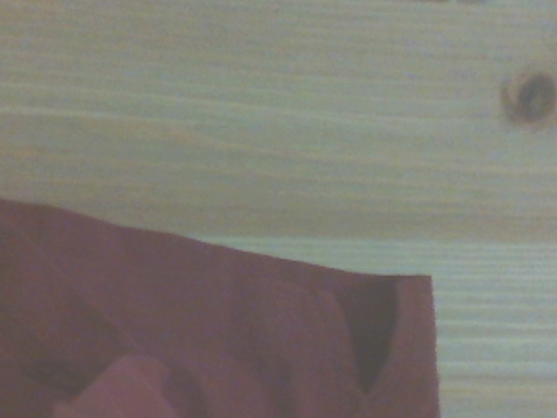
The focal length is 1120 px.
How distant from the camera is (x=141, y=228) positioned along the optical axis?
306 mm

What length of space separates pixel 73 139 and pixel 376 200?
0.088 meters

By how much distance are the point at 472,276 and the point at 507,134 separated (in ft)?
0.162

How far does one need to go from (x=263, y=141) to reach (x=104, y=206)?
5.1cm

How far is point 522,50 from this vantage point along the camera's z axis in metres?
0.361

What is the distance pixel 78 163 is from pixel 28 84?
2.7 centimetres

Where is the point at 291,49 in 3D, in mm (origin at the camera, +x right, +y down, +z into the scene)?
(4, -47, 340)

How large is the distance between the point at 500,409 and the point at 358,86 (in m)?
0.104

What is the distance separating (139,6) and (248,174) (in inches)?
2.37

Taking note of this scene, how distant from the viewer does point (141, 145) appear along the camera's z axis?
315 mm

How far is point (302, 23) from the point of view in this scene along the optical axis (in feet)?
1.132

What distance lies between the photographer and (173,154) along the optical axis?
31.6 centimetres

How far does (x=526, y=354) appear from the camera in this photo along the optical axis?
0.319 metres

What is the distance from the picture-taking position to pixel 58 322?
284 mm

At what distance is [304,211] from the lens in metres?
0.320

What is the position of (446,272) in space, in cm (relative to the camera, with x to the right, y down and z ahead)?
(4.8, 1.8, 32.3)

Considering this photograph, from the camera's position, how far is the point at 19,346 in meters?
0.282

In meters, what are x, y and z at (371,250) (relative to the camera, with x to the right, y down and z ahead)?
(0.026, 0.012, 0.320)
